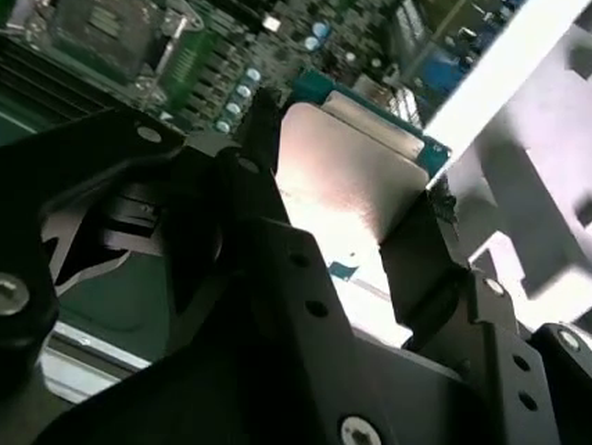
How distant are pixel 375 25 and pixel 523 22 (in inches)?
6.28

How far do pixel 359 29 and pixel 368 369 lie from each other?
0.28m

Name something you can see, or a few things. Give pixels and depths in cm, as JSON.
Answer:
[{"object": "chip", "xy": [344, 176], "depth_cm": 14.4}]

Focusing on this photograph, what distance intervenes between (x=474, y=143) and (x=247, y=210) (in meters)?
0.31

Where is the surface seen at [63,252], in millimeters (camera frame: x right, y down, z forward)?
(-39, 5, 92)

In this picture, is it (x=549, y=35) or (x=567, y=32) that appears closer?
(x=549, y=35)

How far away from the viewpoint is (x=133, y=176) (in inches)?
3.93

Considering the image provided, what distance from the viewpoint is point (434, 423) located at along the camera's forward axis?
0.256ft

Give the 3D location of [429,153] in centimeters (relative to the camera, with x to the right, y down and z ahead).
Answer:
(3.4, -1.8, 14.1)

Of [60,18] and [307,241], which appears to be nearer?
[307,241]

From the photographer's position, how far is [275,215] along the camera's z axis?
99mm

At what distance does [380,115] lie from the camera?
0.453ft

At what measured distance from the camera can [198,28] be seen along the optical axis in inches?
12.92

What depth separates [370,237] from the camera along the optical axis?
15.5cm

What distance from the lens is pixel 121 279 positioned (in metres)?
0.31

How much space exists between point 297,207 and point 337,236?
15 millimetres

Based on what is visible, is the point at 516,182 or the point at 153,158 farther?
the point at 516,182

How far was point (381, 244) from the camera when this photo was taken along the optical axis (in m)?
0.16
